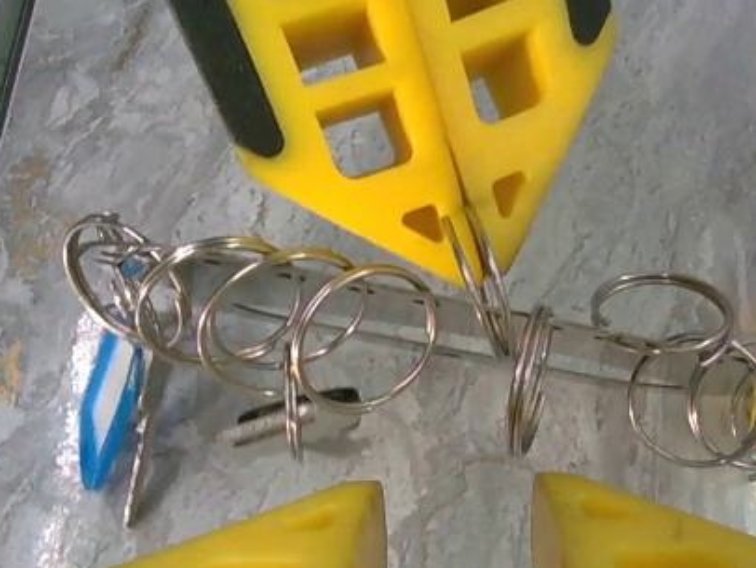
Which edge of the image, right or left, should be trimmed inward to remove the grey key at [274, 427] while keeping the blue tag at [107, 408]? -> Right.
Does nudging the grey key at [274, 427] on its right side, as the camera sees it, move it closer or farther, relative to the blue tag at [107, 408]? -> Closer.
